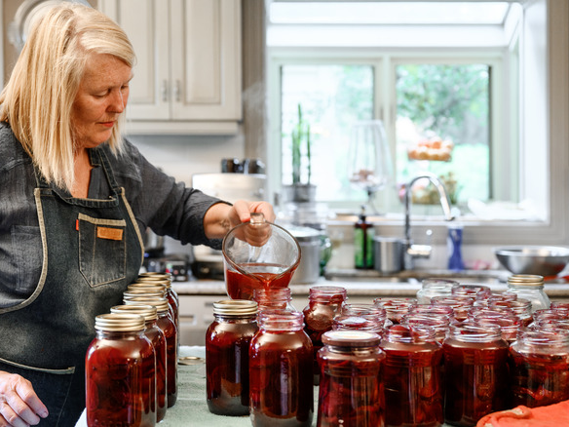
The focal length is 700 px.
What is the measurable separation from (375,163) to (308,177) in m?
0.51

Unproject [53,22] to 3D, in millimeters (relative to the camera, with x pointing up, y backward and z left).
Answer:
(401, -1476, 487)

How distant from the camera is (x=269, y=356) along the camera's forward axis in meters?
1.11

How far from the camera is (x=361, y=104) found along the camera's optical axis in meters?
4.50

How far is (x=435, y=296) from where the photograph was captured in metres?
1.45

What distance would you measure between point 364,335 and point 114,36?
882 mm

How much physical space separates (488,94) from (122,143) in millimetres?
3408

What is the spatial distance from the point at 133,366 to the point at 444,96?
3.88 m

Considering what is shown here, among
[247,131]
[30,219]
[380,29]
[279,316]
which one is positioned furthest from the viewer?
[380,29]

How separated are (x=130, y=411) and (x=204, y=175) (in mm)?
2116

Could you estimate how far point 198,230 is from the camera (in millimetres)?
1836

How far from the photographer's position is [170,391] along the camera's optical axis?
1.29m

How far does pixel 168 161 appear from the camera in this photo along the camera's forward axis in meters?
3.55

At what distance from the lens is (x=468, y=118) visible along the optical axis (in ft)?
15.1

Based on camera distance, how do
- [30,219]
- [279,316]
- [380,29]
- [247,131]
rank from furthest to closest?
[380,29] > [247,131] > [30,219] > [279,316]

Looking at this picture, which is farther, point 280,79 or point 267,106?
point 280,79

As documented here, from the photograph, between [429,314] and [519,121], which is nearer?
[429,314]

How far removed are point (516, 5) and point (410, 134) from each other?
3.24 ft

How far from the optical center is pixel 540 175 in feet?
12.0

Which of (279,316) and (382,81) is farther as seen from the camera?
(382,81)

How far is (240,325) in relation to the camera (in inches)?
48.2

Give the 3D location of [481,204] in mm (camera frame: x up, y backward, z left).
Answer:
(52, -3926, -1100)

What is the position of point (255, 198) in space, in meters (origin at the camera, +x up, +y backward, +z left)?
(0.07, -3.15, 0.13)
